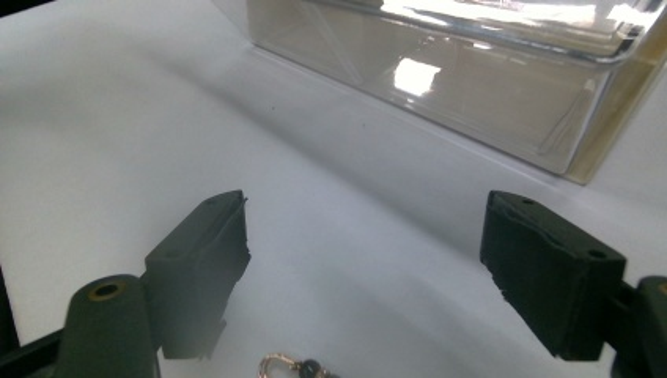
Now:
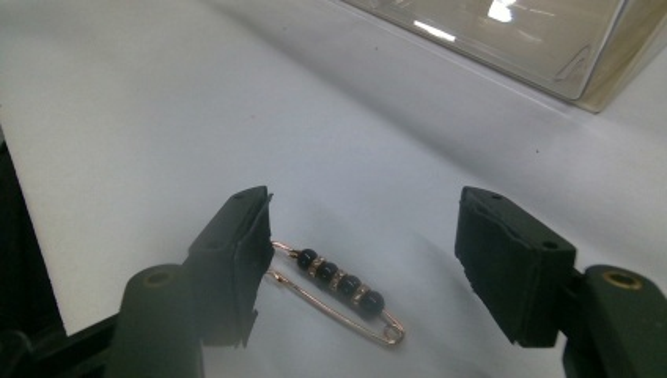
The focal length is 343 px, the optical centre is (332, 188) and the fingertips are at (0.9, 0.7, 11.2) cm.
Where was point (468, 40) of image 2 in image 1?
[451, 114]
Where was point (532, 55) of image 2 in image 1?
[515, 128]
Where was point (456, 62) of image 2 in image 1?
[444, 136]
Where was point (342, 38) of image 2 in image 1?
[329, 115]
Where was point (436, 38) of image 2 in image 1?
[422, 113]
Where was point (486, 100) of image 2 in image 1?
[476, 174]
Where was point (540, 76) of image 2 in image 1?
[524, 149]
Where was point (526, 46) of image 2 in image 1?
[508, 118]
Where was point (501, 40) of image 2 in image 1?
[483, 112]
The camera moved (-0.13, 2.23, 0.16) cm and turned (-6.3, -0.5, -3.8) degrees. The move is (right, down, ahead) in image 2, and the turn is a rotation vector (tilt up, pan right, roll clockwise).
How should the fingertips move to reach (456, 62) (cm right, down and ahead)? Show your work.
In image 1: (444, 136)
Lens distortion: small
Corrected for the turn = (444, 136) rotated by (6.3, 0.5, 3.8) degrees = (454, 104)
Disparity in y = 104 - 62 = 42 px
Pixels from centre = 104 - 188 = -84 px
Depth = (focal length * move down - pixels from centre * move ahead) / disparity = (343 * 2.23 - (-84) * 0.16) / 42 = (764.89 - (-13.44)) / 42 = 778.33 / 42 = 18.5 cm
Right of the camera = (x - centre x) * depth / focal length = (456 - 332) * 18.5 / 343 = 6.7 cm
Down from the camera = (y - centre y) * depth / focal length = (62 - 188) * 18.5 / 343 = -6.8 cm
Offset = (right, down, depth) - fingertips = (6.7, -6.8, 18.5) - (0.9, 0.7, 11.2) = (5.8, -7.5, 7.3) cm
Would closing now pinch that exact spot? no
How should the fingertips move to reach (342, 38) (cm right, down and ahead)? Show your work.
In image 1: (329, 115)
Lens distortion: small
Corrected for the turn = (329, 115) rotated by (6.3, 0.5, 3.8) degrees = (338, 75)
Disparity in y = 75 - 38 = 37 px
Pixels from centre = 75 - 188 = -113 px
Depth = (focal length * move down - pixels from centre * move ahead) / disparity = (343 * 2.23 - (-113) * 0.16) / 37 = (764.89 - (-18.08)) / 37 = 782.97 / 37 = 21.2 cm
Right of the camera = (x - centre x) * depth / focal length = (342 - 332) * 21.2 / 343 = 0.6 cm
Down from the camera = (y - centre y) * depth / focal length = (38 - 188) * 21.2 / 343 = -9.3 cm
Offset = (right, down, depth) - fingertips = (0.6, -9.3, 21.2) - (0.9, 0.7, 11.2) = (-0.3, -10.0, 10.0) cm
Would closing now pinch that exact spot? no
